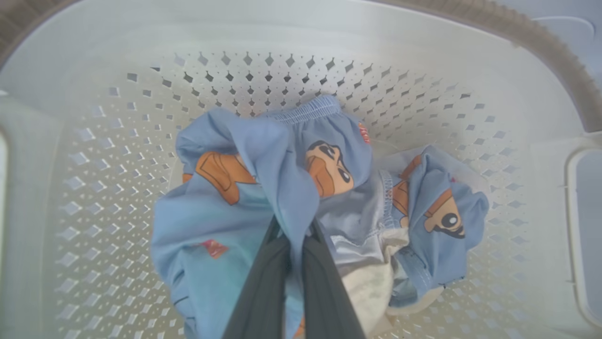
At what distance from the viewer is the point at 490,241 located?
0.588ft

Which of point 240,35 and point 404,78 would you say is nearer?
point 240,35

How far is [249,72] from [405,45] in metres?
0.095

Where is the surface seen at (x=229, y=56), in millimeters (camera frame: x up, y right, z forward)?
(73, -42, 131)

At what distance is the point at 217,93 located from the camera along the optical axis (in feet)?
0.529

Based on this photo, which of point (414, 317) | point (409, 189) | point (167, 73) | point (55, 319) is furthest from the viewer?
point (414, 317)

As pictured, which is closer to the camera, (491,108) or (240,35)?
(240,35)

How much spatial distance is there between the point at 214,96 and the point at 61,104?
0.085 meters

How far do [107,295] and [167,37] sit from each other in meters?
0.141

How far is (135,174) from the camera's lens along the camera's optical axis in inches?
5.70

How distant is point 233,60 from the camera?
13.4 cm

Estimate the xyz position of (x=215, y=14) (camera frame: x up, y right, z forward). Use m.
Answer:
(0.079, -0.041, 0.105)

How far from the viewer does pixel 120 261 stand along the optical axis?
133 millimetres

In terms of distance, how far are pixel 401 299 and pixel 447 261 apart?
4.4cm

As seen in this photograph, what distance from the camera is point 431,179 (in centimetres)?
15.4

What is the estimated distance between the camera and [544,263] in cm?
14.3

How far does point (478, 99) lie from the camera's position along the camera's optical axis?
15.5cm

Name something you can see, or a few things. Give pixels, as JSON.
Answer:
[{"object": "blue clothes", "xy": [235, 198]}]
